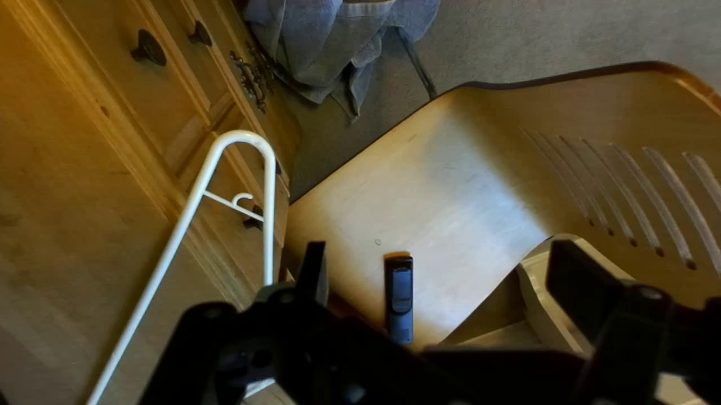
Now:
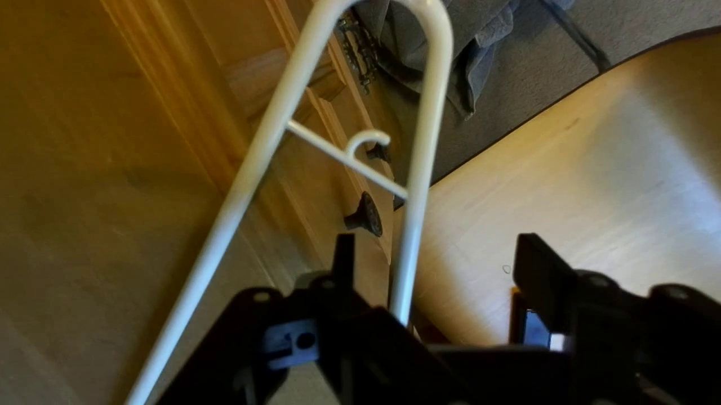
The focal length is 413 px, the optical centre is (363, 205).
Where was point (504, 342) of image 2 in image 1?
[381, 295]
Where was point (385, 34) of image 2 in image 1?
[279, 54]
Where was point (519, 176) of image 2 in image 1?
[380, 175]
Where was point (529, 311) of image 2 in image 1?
[395, 271]
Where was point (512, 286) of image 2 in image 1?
[385, 253]
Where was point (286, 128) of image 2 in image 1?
[203, 194]
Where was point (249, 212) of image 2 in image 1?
[186, 231]
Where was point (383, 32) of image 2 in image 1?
[277, 53]
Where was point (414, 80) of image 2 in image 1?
[307, 90]
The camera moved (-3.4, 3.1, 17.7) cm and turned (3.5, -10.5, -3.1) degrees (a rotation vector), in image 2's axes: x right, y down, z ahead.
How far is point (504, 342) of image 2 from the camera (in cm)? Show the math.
Same point in image 1: (381, 295)
Lens distortion: small
Corrected for the turn = (381, 295) rotated by (-3.5, 10.5, 3.1) degrees = (453, 327)
Parallax in x = 453 - 504 = -51 px
Pixels from centre = 453 - 363 = 90 px
Depth = (focal length · move right - pixels from centre · move ahead) / parallax = (413 · (-3.4) - 90 · 17.7) / (-51) = (-1404.2 - 1593) / (-51) = -2997.2 / (-51) = 58.8 cm
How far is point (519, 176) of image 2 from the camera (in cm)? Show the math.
Same point in image 1: (380, 175)
Lens distortion: small
Corrected for the turn = (380, 175) rotated by (-3.5, 10.5, 3.1) degrees = (458, 203)
Parallax in x = 458 - 519 = -61 px
Pixels from centre = 458 - 363 = 95 px
Depth = (focal length · move right - pixels from centre · move ahead) / parallax = (413 · (-3.4) - 95 · 17.7) / (-61) = (-1404.2 - 1681.5) / (-61) = -3085.7 / (-61) = 50.6 cm
